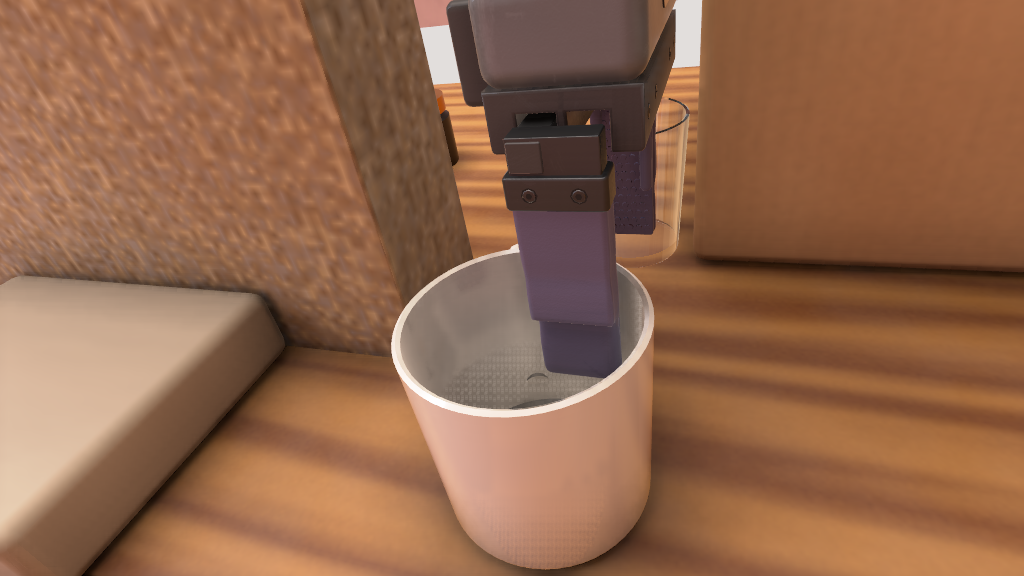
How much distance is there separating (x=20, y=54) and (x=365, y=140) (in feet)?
0.588

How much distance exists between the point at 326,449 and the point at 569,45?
0.220m

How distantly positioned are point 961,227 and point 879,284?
0.047 metres

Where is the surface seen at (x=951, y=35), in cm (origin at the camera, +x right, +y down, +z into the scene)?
(19.4, -11.1, 24.8)

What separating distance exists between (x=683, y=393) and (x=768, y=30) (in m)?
0.178

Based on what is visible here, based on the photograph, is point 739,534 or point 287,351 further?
point 287,351

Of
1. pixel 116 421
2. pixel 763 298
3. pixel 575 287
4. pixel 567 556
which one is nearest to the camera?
pixel 575 287

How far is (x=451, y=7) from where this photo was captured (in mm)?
188

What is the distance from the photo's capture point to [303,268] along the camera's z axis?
0.997 feet

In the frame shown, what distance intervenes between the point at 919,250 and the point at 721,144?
0.405 feet

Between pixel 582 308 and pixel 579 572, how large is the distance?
4.02 inches

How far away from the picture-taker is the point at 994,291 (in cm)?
29.5

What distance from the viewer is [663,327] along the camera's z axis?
31.2 centimetres

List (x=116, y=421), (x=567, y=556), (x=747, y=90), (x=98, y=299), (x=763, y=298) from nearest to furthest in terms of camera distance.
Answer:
(x=567, y=556) < (x=116, y=421) < (x=747, y=90) < (x=763, y=298) < (x=98, y=299)

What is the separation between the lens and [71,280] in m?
0.373

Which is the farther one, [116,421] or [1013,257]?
[1013,257]

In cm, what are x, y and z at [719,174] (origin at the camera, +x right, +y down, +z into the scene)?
(11.7, -6.4, 31.6)

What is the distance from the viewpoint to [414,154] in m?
0.298

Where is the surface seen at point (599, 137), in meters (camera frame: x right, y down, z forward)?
(0.024, -0.041, 0.151)

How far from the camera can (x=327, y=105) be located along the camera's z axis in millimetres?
237

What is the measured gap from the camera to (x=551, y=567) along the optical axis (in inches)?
8.17

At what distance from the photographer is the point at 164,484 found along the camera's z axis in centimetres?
27.6

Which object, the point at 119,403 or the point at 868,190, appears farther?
the point at 868,190
